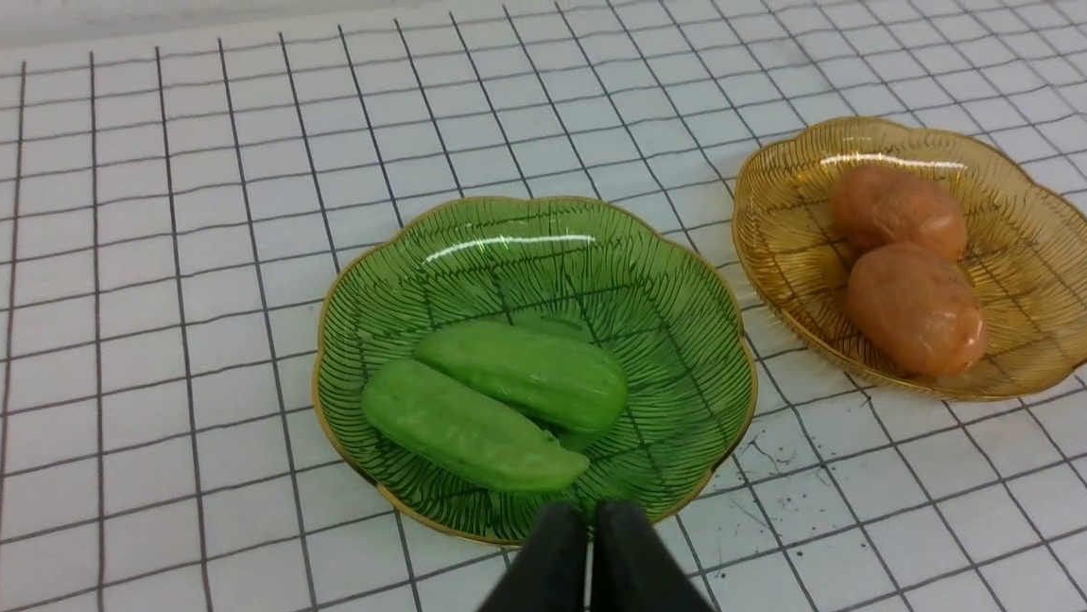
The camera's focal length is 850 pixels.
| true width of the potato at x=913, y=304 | 90 millimetres |
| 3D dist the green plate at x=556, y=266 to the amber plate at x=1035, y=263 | 334 millimetres |
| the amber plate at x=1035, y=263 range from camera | 596 millimetres |
